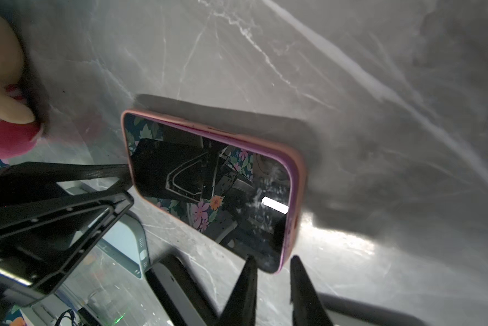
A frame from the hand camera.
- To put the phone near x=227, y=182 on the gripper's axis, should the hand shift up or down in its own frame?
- Up
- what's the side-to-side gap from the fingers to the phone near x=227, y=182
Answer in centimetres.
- Left 2.4 centimetres
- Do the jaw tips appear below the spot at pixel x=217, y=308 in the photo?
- No
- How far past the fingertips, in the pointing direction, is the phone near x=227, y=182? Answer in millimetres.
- 29 millimetres
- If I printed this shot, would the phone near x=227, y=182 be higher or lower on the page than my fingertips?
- Higher
